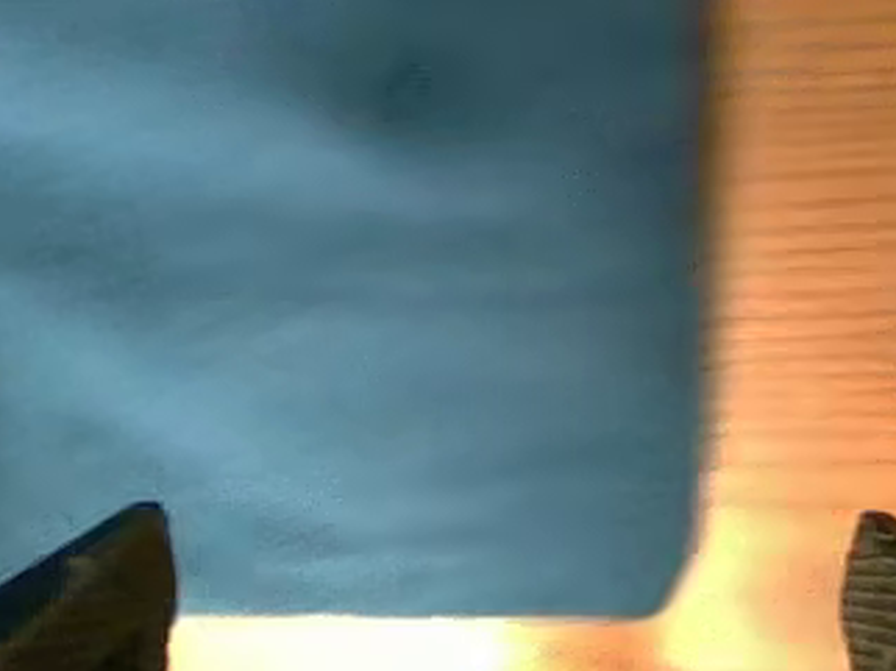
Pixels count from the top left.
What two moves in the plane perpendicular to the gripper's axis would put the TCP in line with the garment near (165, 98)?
Left: 2.6 inches, up: 1.0 inches.
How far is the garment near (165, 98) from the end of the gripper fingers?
4.6 inches.
